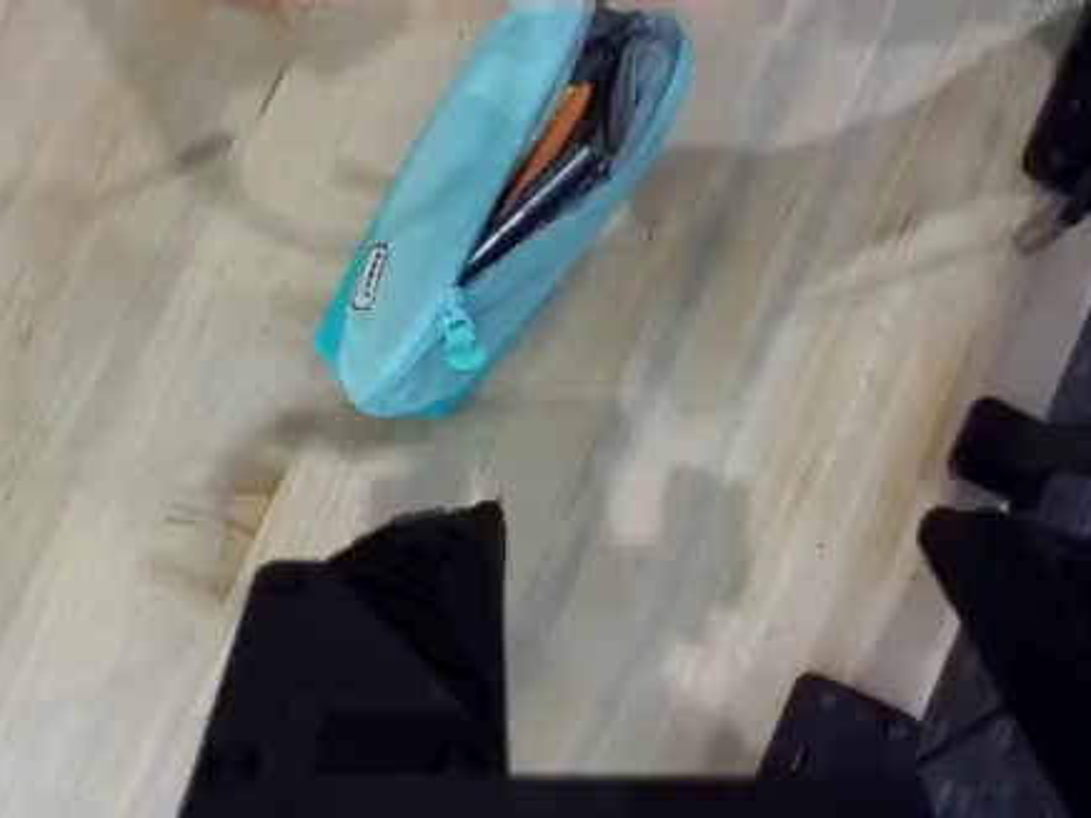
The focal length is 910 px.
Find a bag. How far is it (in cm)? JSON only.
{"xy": [456, 271], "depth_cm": 39.2}
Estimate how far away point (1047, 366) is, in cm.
50.0
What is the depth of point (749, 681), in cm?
48.0
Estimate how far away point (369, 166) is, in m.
0.48
